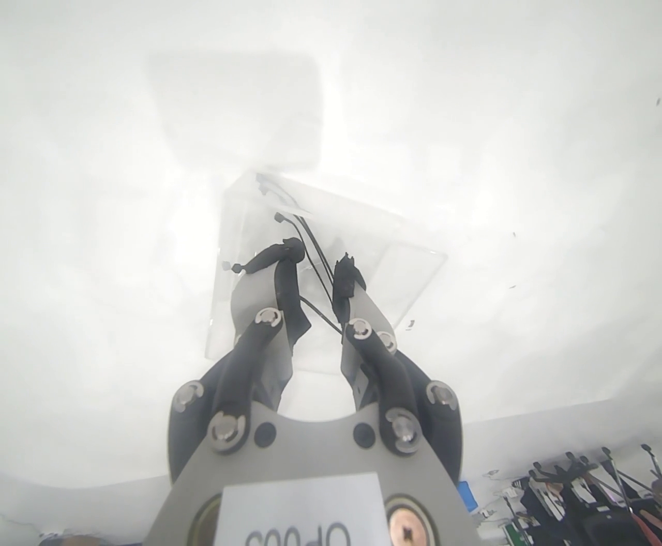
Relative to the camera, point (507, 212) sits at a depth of 13.9cm.
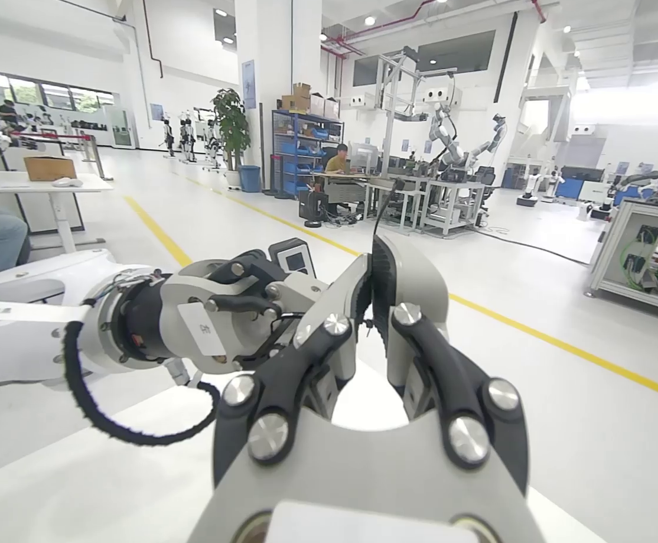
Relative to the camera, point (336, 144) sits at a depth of 493.2cm.
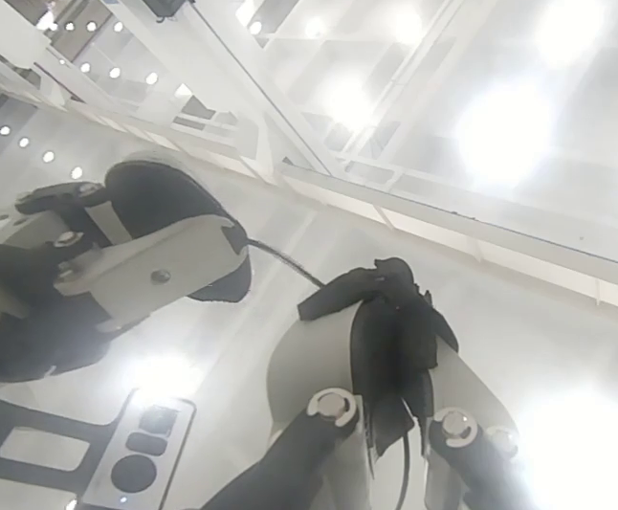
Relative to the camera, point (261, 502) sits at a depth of 7.8cm.
